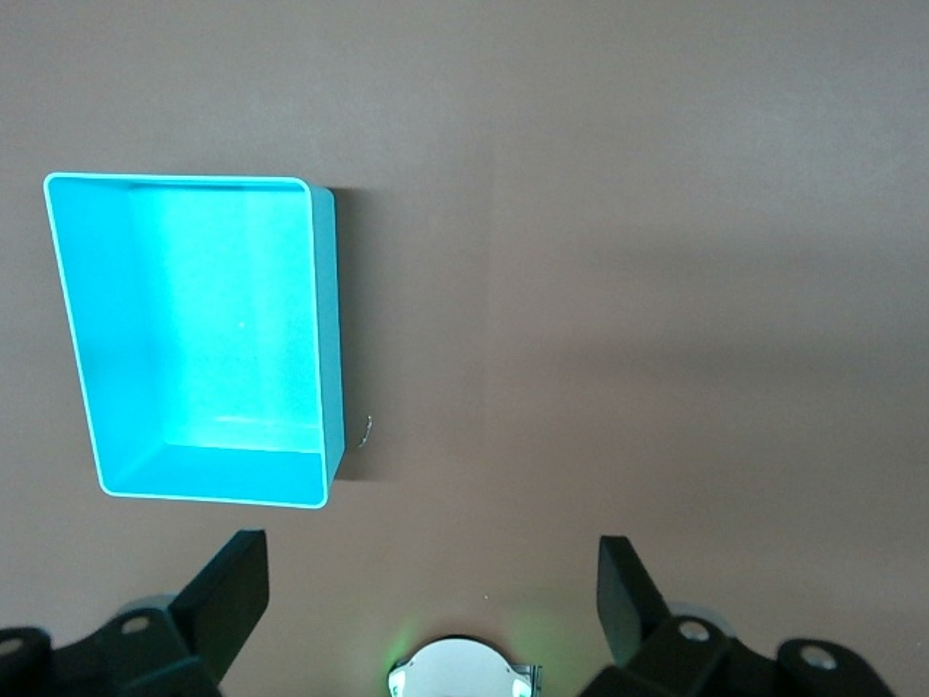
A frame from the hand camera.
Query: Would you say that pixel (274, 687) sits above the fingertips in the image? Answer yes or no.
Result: No.
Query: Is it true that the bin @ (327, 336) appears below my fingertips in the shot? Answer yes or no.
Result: No.
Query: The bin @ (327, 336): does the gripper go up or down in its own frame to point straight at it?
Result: up
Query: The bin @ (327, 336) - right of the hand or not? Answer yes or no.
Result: No.
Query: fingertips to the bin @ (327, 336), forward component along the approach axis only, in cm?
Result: 42.0
